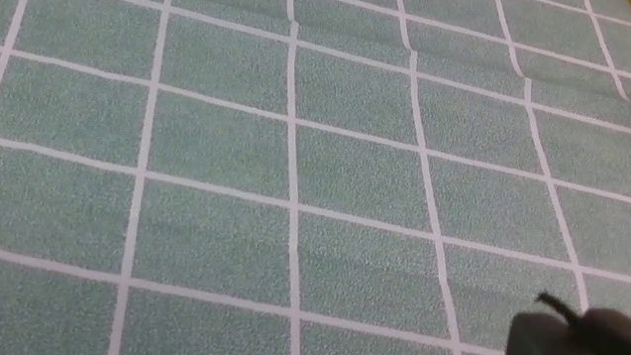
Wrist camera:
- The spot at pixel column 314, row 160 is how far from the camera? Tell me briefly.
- 286 millimetres, roughly.
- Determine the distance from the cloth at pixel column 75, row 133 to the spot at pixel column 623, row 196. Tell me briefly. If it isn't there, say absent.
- Approximately 194 millimetres.
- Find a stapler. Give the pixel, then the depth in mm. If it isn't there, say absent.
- absent
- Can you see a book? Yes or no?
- No
